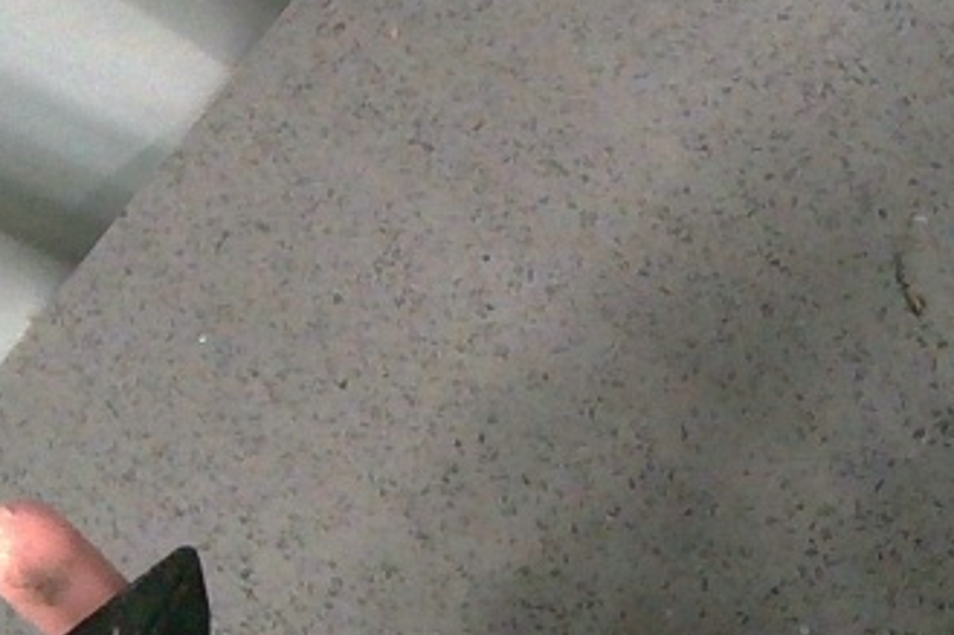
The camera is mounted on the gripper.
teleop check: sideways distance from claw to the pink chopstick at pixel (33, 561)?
5 cm left.
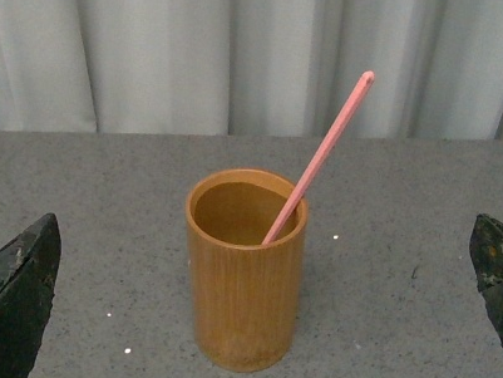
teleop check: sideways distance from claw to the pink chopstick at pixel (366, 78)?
8 cm right.
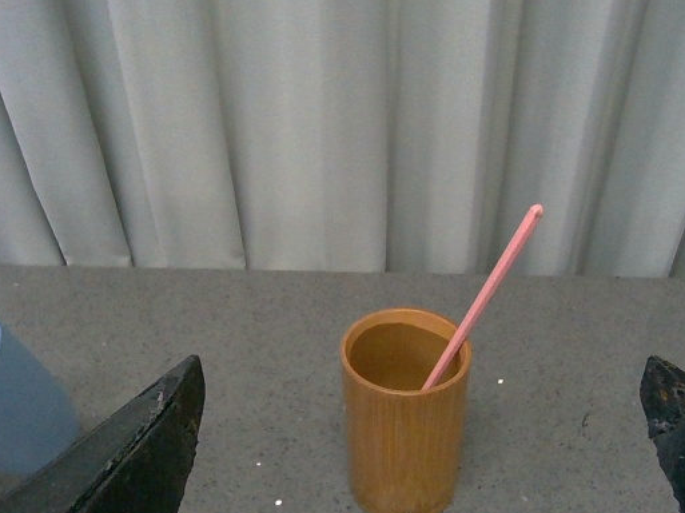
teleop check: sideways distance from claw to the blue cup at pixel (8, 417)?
23 cm left.
